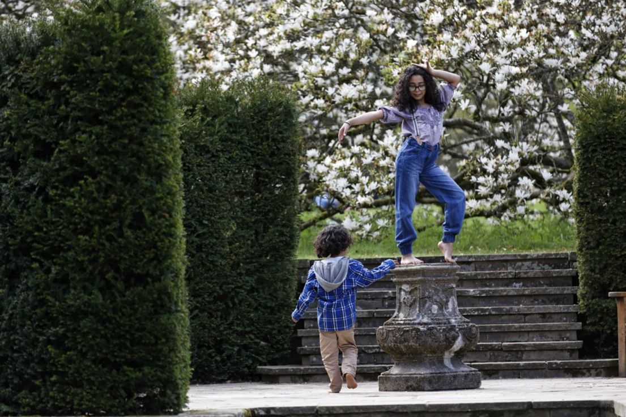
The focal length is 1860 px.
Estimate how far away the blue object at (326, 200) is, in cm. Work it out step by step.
Edges: (315, 203), (339, 201)
True size ≈ 36.2 cm
Size in pixels = √((339 − 315)² + (203 − 201)²) = 24 px
Distance = focal length × true size / size in pixels = 1860 × 36.2 / 24 = 2805.5 cm
